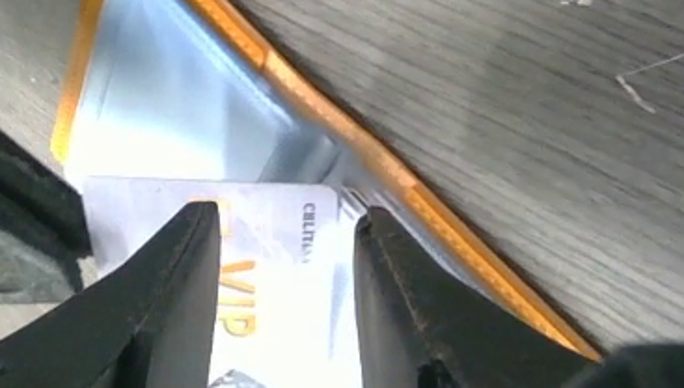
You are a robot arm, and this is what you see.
[INFO] lens-to-surface at x=204, y=342 distance (centimeters): 12.4
[INFO] relative depth the surface at x=110, y=58 wrt the surface at x=537, y=10 (centimeters): 7.9
[INFO] camera depth of the surface at x=623, y=219 (centimeters): 14.7
[INFO] the surface at x=209, y=293 to the surface at x=110, y=58 dist (centimeters): 10.8
[INFO] the surface at x=179, y=131 range from camera (centimeters): 20.6
[INFO] the surface at x=204, y=342 ↔ the surface at x=621, y=198 distance (centimeters): 7.6
